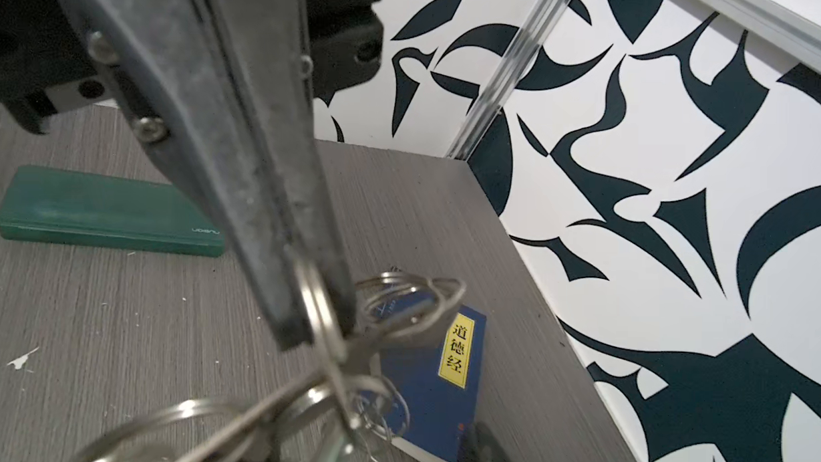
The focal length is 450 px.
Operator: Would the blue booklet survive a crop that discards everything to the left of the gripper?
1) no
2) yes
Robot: 2)
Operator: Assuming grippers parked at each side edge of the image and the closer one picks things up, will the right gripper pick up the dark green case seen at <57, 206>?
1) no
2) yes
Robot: 1)
